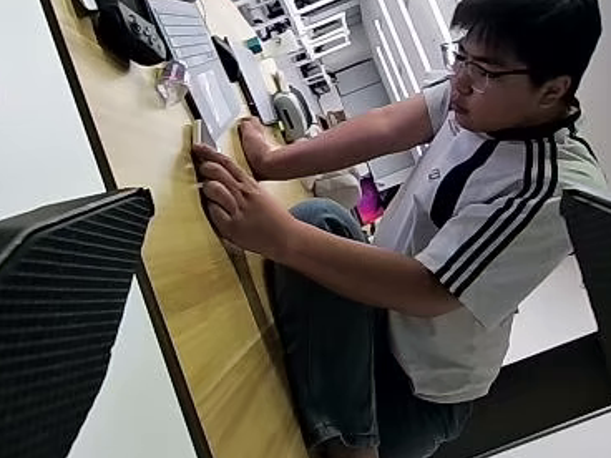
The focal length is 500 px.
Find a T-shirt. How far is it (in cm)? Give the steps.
Position in the image: (475, 208)
Opposite edges: (425, 399), (515, 132)
Span in pixels = √((515 - 425)² + (399 - 132)²) = 282 px
Actual span ≈ 46.0 cm
Distance from the camera = focal length × actual span / span in pixels = 500 × 46.0 / 282 = 81.6 cm
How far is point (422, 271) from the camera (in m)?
0.727
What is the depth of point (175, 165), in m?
0.587
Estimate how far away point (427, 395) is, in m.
0.831
